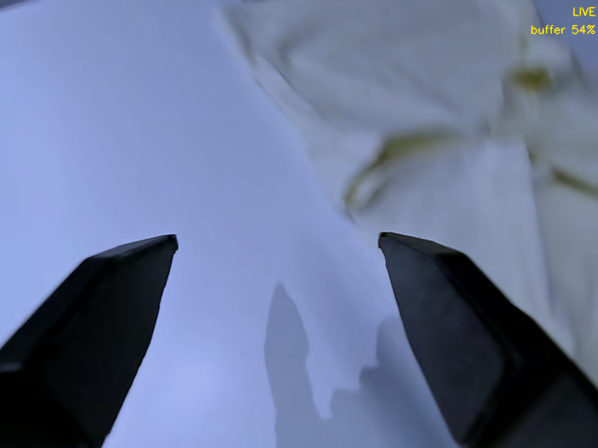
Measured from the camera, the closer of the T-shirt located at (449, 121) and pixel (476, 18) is the T-shirt located at (449, 121).
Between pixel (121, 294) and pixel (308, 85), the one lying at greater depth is pixel (308, 85).
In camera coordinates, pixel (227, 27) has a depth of 29.0 cm.
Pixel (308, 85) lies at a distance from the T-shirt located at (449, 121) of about 11.7 cm.
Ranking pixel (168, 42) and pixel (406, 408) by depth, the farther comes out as pixel (168, 42).
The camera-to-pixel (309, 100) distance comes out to 23.3 cm.
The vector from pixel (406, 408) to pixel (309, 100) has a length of 22.2 cm.
